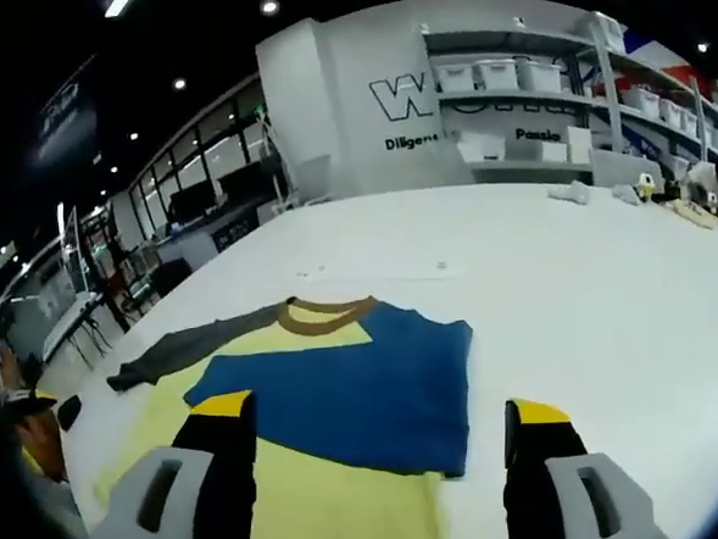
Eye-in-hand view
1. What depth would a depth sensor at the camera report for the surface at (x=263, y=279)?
48 cm
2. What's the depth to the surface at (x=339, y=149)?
227 cm
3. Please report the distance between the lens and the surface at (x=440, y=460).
13 cm
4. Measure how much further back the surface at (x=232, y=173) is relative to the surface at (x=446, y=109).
119 cm
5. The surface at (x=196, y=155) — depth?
346 cm
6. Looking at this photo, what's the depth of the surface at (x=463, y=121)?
197 cm
